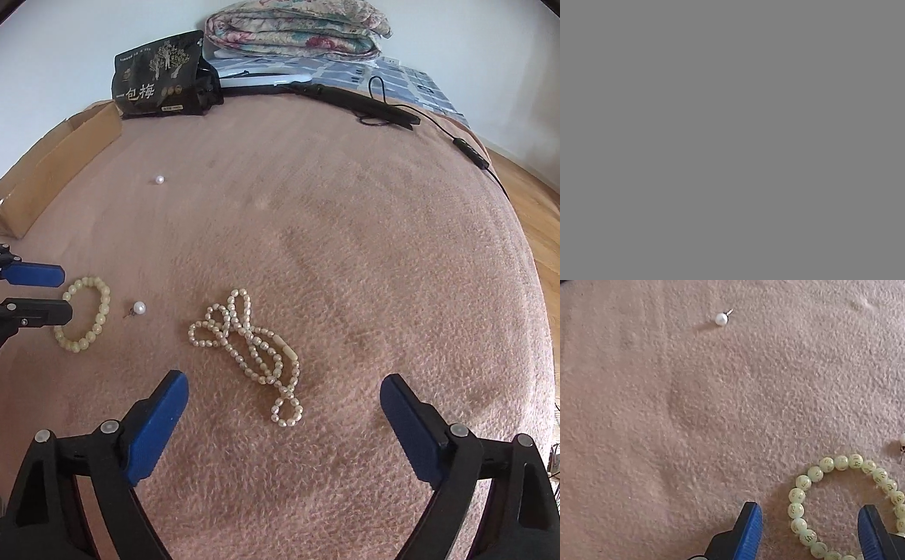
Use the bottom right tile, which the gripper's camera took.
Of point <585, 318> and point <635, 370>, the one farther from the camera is point <585, 318>.
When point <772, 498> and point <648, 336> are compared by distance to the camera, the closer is point <772, 498>.
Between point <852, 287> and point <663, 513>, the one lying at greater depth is point <852, 287>.
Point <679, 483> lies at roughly 13.7 centimeters from the camera.
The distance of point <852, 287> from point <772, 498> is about 18.7 centimeters.
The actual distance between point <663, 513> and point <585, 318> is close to 19.1 centimeters.
